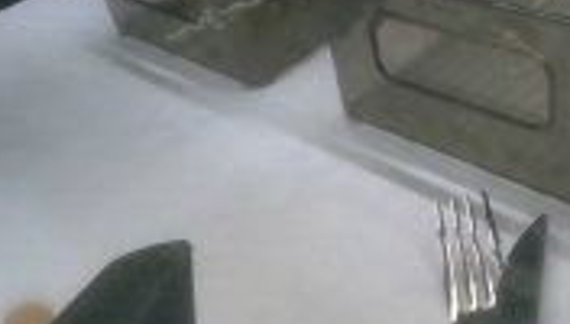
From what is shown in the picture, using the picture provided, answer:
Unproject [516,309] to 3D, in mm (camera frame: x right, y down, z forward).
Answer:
(74, 47, 215)

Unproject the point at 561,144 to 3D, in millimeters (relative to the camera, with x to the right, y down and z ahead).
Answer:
(98, -6, 245)

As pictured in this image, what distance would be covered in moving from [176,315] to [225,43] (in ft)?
0.989

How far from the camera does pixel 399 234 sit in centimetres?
26.8

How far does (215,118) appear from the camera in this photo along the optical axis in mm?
368

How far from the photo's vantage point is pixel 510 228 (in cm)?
25.7

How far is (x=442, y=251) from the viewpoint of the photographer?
10.09 inches

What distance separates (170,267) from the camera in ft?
0.286

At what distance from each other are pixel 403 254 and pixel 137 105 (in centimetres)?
19.4

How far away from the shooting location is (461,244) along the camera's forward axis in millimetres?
254

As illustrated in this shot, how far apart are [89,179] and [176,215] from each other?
0.200ft

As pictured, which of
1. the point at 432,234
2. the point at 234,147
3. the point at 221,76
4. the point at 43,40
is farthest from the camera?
the point at 43,40

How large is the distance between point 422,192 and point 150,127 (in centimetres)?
15.5

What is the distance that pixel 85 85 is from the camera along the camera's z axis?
426 millimetres

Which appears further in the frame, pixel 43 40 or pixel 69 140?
pixel 43 40

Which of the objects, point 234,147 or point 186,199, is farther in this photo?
point 234,147

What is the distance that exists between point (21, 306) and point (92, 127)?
0.414 feet

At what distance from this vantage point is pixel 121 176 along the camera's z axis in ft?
1.125

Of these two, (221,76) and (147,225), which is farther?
(221,76)

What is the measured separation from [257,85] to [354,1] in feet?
0.349

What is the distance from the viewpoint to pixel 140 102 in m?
0.399

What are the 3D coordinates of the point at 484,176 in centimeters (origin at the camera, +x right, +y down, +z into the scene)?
(8.1, 0.6, 28.3)

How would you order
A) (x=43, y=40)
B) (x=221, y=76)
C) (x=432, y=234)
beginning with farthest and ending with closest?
(x=43, y=40), (x=221, y=76), (x=432, y=234)
